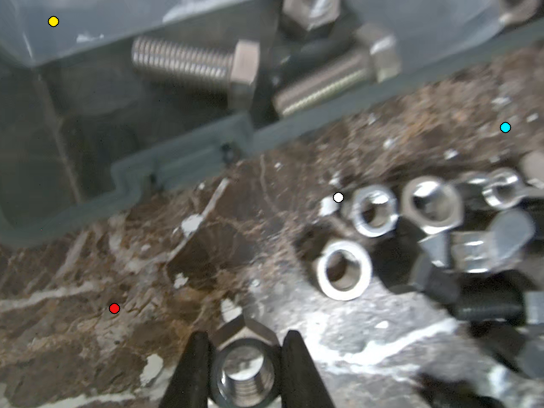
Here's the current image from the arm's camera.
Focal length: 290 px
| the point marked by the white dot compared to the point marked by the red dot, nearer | the point marked by the red dot |
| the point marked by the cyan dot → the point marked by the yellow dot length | 20.7cm |
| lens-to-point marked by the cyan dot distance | 15.8cm |
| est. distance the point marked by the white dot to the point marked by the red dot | 10.8cm |
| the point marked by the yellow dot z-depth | 8.6cm |
